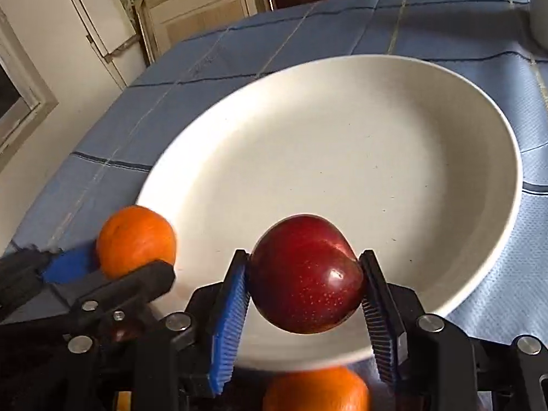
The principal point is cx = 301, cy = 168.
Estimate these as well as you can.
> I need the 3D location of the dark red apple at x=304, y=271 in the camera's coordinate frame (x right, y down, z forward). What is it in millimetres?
(0, 29, 98)
